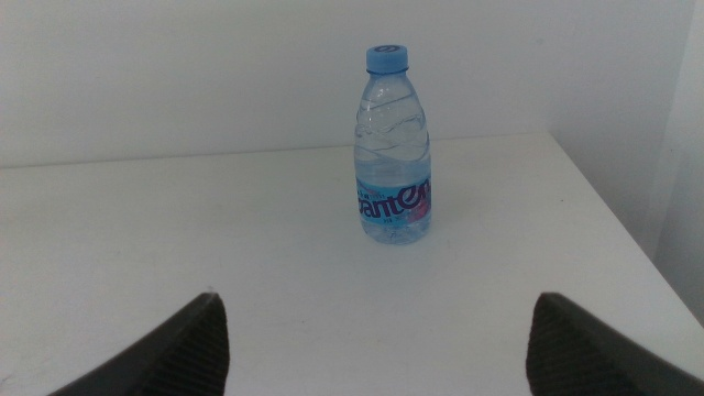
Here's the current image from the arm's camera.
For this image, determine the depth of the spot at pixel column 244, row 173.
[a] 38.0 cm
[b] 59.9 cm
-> [b] 59.9 cm
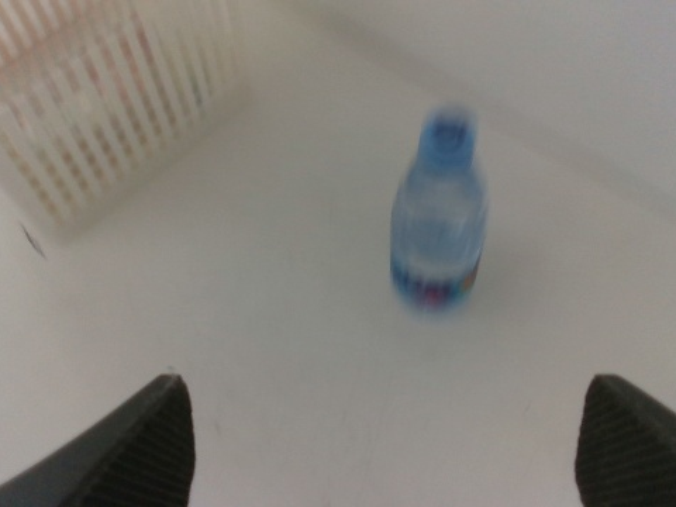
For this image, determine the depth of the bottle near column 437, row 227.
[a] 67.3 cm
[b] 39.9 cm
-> [b] 39.9 cm
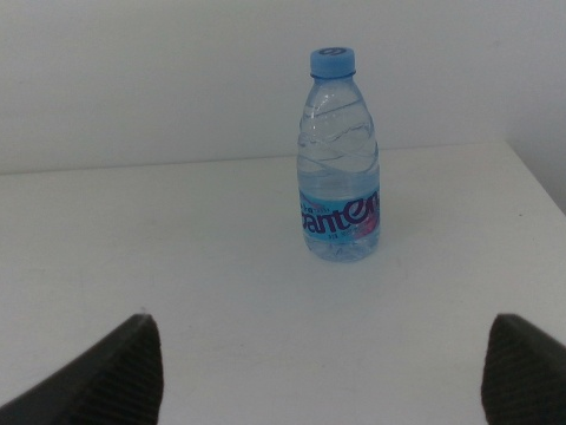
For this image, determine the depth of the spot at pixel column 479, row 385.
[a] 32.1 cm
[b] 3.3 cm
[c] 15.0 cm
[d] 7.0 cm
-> [a] 32.1 cm
